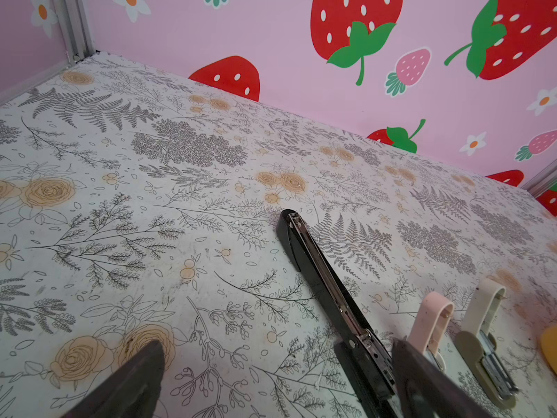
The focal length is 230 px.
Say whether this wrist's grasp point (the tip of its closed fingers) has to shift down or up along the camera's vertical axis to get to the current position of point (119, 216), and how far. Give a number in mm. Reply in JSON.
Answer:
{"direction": "up", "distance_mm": 47}

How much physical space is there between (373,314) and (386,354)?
2.18 inches

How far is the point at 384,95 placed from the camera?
549mm

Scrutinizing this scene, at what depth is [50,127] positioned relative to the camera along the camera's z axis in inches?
11.38

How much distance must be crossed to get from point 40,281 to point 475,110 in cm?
81.6

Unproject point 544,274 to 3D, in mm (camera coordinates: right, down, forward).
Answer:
(470, 107, 403)

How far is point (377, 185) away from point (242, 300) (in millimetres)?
331

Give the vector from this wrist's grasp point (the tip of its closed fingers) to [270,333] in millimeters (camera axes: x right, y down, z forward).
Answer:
(-7, 48, 110)

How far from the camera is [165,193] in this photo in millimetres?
273

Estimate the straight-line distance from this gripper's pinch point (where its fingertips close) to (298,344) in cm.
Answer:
12.6

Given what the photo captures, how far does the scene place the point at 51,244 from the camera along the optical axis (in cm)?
20.0

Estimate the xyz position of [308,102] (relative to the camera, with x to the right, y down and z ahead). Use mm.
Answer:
(71, -232, 557)

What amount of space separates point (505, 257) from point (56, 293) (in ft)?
2.001

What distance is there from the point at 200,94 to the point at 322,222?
337 millimetres

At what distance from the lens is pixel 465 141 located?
0.622m

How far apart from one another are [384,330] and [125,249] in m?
0.265

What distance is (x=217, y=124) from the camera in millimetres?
407

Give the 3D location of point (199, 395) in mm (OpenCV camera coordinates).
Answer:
(-55, 123, 160)

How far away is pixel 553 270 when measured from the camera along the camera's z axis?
0.421 meters

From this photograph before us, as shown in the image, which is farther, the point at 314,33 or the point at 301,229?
the point at 314,33

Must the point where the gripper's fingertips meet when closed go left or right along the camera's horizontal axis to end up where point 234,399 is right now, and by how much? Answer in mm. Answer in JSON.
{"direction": "left", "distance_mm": 32}

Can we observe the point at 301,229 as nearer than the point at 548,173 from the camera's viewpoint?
Yes

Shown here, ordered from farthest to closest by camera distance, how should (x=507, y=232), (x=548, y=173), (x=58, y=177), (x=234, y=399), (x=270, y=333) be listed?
(x=548, y=173) → (x=507, y=232) → (x=58, y=177) → (x=270, y=333) → (x=234, y=399)

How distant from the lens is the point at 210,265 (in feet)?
0.752

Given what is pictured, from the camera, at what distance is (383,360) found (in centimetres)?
18.7

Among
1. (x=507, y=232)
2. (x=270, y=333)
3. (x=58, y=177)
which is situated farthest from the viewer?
(x=507, y=232)

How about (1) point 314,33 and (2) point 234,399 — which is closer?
(2) point 234,399
